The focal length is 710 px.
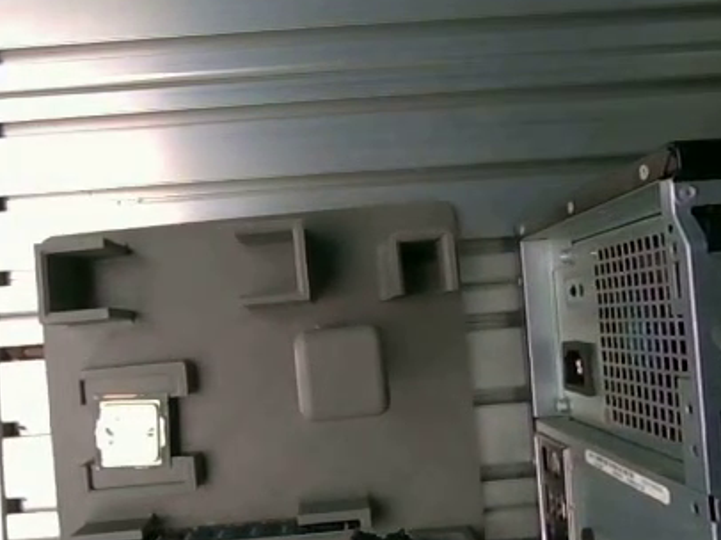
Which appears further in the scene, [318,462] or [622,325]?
[318,462]

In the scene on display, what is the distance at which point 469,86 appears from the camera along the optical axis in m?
0.383

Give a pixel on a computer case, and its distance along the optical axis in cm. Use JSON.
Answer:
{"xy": [654, 395], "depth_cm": 26.3}

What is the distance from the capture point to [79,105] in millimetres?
374

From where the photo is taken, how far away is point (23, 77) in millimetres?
374

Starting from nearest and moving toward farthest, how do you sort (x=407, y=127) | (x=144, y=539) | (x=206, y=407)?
(x=144, y=539)
(x=206, y=407)
(x=407, y=127)

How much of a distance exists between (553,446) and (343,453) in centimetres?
10.4

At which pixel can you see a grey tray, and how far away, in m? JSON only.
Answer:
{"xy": [352, 288], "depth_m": 0.365}

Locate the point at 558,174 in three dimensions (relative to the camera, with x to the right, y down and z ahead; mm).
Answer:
(105, -50, 381)

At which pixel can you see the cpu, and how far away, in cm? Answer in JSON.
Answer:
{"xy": [130, 432], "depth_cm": 34.2}

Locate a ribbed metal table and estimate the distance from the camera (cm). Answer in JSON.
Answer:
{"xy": [388, 38], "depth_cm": 38.3}

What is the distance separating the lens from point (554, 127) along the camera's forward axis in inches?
15.07

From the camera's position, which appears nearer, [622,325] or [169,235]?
[622,325]

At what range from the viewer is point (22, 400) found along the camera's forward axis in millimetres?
359

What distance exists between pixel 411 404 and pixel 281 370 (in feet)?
0.226

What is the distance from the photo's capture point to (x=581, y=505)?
0.299 meters

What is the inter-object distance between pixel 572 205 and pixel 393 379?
13.0 cm

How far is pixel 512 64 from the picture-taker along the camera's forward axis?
1.263ft

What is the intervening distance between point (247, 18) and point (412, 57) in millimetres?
91

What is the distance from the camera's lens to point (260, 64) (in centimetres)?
38.0

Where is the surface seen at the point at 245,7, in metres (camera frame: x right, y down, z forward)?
(-0.062, -0.141, 0.382)
